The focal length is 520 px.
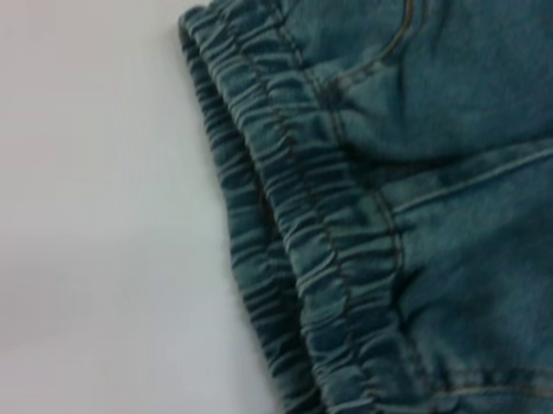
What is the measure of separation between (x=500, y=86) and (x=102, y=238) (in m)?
0.196

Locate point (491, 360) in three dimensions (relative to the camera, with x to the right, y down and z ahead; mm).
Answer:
(91, 63, 220)

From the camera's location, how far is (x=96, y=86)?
26.3cm

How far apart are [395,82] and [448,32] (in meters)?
0.041

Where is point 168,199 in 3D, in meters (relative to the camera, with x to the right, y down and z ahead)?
(-0.048, -0.005, 0.245)

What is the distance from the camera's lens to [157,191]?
0.809ft

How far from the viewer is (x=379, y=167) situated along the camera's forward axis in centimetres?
23.2

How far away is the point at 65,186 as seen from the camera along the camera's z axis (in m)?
0.250

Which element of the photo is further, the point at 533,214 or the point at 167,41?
the point at 167,41

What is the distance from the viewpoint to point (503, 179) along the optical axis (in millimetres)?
215

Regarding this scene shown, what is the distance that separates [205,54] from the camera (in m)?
0.247

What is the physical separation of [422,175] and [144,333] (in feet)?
0.450

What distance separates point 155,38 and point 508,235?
19.3 centimetres

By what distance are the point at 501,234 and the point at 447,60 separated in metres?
0.086

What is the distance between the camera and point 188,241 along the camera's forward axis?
23.9 centimetres

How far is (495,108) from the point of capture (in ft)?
0.784

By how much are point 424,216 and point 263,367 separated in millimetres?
92

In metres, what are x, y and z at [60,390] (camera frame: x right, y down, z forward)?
(-0.089, 0.077, 0.226)

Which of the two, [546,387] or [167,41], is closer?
[546,387]

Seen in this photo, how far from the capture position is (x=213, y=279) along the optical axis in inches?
9.22
